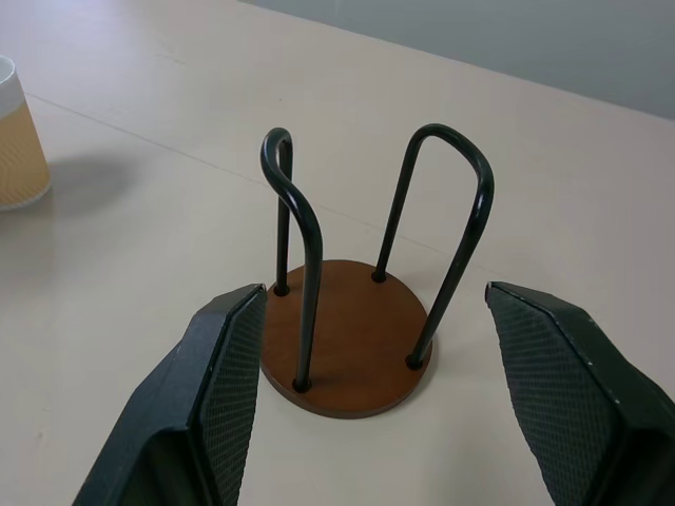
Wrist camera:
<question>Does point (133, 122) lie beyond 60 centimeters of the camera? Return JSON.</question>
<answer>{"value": false}</answer>
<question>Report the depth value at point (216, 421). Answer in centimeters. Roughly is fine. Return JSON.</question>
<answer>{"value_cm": 7}</answer>
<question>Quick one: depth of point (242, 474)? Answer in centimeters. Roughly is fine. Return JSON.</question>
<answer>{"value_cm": 8}</answer>
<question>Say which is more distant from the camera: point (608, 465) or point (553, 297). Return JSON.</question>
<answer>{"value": "point (553, 297)"}</answer>
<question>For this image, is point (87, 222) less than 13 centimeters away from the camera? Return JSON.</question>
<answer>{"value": false}</answer>
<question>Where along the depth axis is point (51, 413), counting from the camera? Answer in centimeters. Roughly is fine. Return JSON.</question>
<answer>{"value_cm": 21}</answer>
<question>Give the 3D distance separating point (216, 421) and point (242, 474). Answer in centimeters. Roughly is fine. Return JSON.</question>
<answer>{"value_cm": 2}</answer>
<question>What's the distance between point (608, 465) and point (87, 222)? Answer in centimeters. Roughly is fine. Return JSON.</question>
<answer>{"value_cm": 33}</answer>
